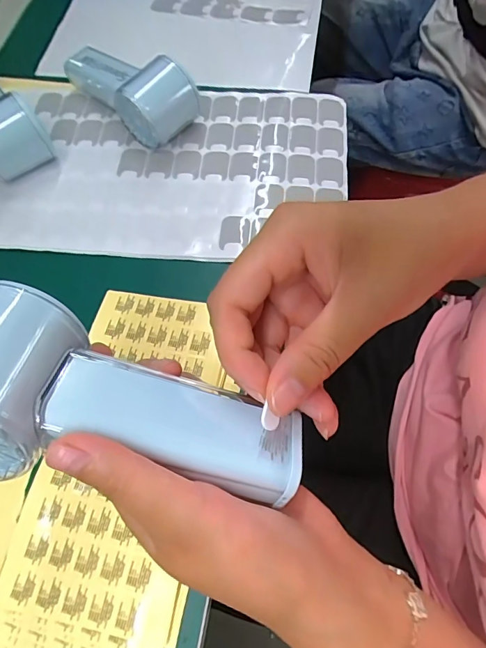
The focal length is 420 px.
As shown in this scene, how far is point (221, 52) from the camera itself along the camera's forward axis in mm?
508

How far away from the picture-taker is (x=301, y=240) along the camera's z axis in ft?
0.525

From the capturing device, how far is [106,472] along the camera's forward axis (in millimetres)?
140

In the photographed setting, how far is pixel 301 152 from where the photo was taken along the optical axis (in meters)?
0.383

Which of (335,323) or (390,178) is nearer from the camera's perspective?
(335,323)

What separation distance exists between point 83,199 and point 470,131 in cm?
54.4

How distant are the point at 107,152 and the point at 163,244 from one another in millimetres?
125

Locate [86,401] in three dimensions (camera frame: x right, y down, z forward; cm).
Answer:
(-6.0, 3.0, 15.9)

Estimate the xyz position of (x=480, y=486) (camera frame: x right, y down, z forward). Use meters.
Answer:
(0.118, 0.080, 0.206)

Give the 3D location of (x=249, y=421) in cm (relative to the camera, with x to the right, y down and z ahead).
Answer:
(0.3, 4.0, 16.9)

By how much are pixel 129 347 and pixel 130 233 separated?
0.105m

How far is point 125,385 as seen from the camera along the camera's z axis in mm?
166

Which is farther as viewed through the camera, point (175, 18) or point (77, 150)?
point (175, 18)

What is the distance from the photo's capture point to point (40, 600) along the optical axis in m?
0.248

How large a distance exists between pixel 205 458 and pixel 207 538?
28 mm

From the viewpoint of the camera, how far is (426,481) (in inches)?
12.96

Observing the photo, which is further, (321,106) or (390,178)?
(390,178)

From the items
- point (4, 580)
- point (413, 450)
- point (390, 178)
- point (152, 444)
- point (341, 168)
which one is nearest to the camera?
point (152, 444)

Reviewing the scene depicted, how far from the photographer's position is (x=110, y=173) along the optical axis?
1.280ft

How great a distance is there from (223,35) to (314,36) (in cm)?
10.9

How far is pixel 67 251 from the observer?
14.03 inches

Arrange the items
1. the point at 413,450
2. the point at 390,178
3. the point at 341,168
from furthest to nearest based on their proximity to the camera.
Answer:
the point at 390,178 → the point at 341,168 → the point at 413,450

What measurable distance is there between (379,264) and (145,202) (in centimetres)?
26.8
